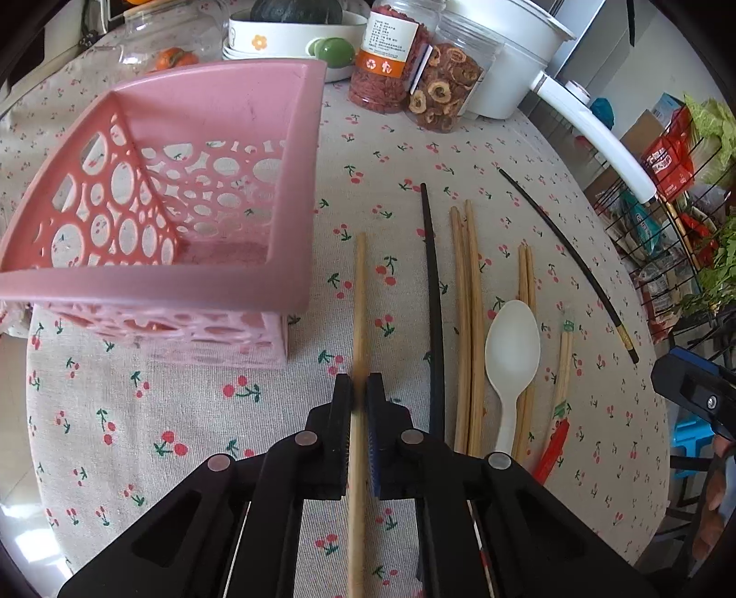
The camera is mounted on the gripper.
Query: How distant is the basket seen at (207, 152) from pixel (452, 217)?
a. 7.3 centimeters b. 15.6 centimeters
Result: b.
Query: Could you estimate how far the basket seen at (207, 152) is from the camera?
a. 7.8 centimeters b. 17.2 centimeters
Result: a.
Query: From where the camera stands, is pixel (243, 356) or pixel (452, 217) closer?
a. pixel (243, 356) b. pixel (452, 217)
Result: a.
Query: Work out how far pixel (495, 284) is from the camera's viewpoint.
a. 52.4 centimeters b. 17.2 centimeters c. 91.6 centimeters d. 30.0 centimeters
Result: b.
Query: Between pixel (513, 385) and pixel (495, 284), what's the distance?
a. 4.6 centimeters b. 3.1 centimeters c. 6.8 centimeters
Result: c.
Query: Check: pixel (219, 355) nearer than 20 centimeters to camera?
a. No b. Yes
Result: b.
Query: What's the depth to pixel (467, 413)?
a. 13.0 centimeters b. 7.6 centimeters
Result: a.
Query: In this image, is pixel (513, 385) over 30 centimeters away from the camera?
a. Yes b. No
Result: b.
